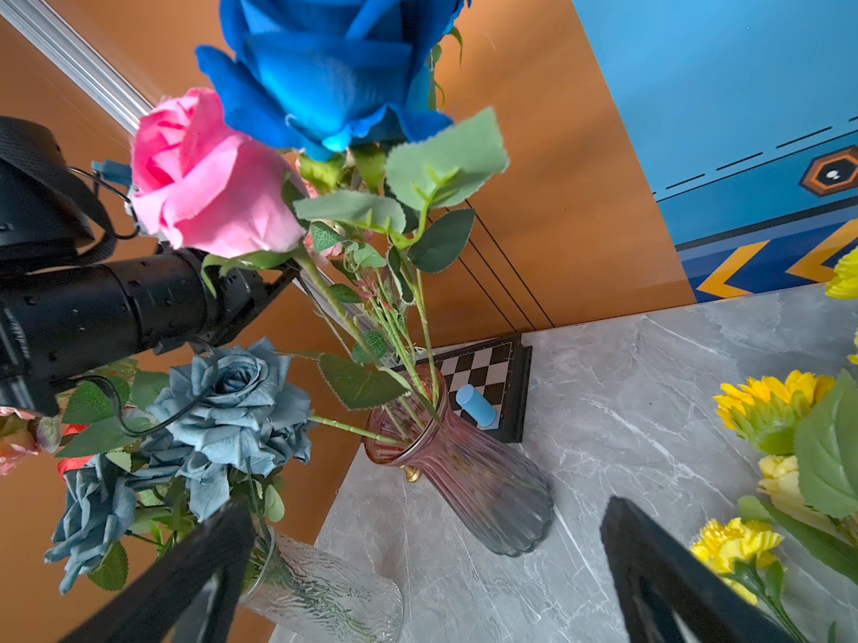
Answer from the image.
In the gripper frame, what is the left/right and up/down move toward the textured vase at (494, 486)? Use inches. Right by 2.6in / down by 8.7in.
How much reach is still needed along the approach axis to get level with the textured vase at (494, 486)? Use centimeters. 19.0cm.
